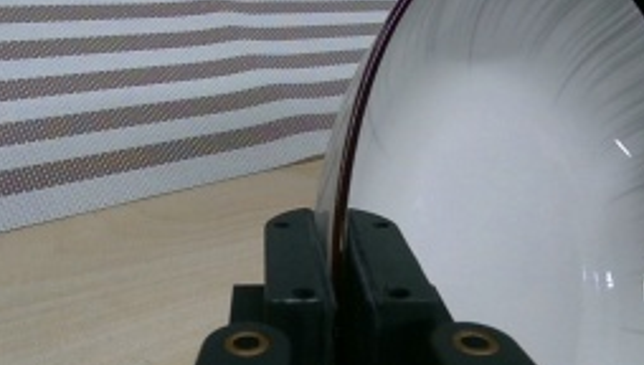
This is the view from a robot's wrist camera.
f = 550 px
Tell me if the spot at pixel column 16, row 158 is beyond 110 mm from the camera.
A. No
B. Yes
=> B. Yes
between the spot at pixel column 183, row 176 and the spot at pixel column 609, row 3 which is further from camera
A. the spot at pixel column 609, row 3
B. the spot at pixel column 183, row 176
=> B. the spot at pixel column 183, row 176
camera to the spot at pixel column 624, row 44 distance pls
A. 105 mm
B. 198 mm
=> B. 198 mm
